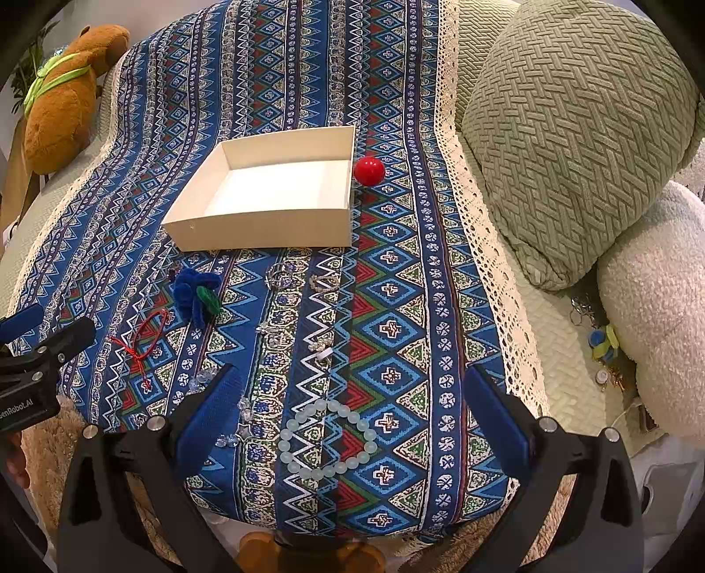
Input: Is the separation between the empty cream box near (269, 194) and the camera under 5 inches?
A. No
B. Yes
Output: A
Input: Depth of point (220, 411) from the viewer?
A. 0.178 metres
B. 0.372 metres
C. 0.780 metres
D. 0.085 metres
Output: D
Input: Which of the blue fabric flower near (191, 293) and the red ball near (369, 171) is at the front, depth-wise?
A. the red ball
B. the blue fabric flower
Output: B
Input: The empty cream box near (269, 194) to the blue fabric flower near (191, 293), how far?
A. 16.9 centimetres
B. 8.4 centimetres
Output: A
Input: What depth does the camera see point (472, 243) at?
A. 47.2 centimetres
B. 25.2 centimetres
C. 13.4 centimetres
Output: B
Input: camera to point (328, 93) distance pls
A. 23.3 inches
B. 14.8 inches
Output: B
